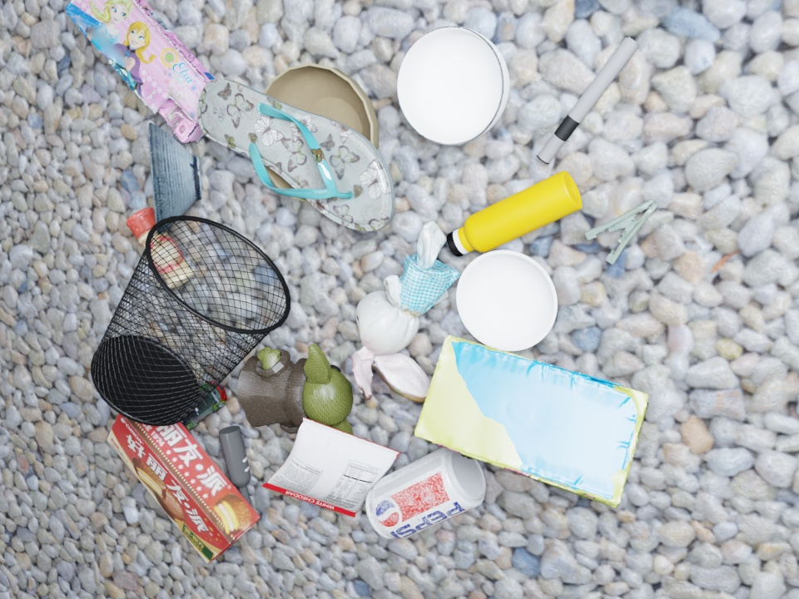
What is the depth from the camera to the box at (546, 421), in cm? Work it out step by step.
Opposite edges: (429, 384), (634, 452)
Physical size parallel to the image plane ~ 22.8 cm
Apparent size = sqrt((634 - 429)**2 + (452 - 384)**2) = 216 px
Focal length ~ 760 px
Distance from the camera = focal length * physical size / apparent size = 760 * 22.8 / 216 = 80.2 cm
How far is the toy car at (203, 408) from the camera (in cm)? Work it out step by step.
Opposite edges: (224, 389), (187, 429)
Physical size parallel to the image plane ~ 7.6 cm
Apparent size = sqrt((224 - 187)**2 + (429 - 389)**2) = 54 px
Distance from the camera = focal length * physical size / apparent size = 760 * 7.6 / 54 = 107.0 cm
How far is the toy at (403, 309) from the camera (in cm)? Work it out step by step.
Opposite edges: (436, 223), (391, 389)
Physical size parallel to the image plane ~ 19.4 cm
Apparent size = sqrt((436 - 391)**2 + (389 - 223)**2) = 172 px
Distance from the camera = focal length * physical size / apparent size = 760 * 19.4 / 172 = 85.7 cm
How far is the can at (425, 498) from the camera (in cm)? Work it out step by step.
Opposite edges: (368, 518), (482, 467)
Physical size parallel to the image plane ~ 14.9 cm
Apparent size = sqrt((482 - 368)**2 + (518 - 467)**2) = 125 px
Distance from the camera = focal length * physical size / apparent size = 760 * 14.9 / 125 = 90.6 cm
